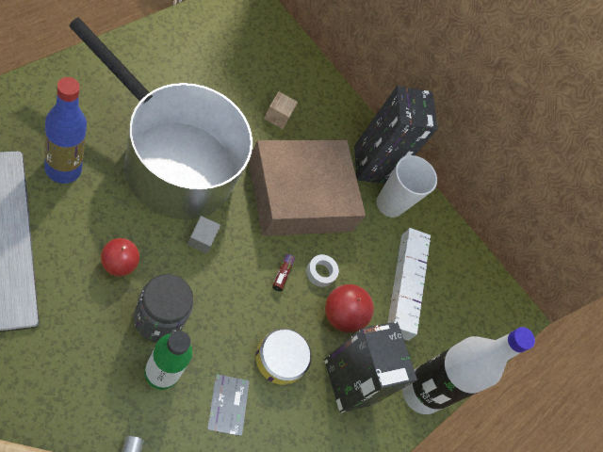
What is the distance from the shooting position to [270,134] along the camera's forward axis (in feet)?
4.534

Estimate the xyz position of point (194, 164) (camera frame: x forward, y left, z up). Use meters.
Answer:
(1.299, 0.188, 0.108)

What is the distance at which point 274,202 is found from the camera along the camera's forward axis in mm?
1241

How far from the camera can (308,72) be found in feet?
4.838

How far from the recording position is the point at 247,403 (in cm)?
114.8

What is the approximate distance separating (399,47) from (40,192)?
704mm

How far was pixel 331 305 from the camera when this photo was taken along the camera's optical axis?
120.9 cm

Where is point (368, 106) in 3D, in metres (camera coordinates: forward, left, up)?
(1.551, -0.140, 0.248)

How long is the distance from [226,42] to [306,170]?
0.341 metres

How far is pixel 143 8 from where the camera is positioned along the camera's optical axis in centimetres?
255.3

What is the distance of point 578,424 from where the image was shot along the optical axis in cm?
237.0

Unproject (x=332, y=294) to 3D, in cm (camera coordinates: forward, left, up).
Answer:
(122.1, -5.0, -11.2)

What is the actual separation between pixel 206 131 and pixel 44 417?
1.852 feet

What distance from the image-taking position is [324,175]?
129.6 centimetres

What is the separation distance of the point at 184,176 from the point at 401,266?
1.353ft

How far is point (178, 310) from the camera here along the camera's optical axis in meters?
1.072
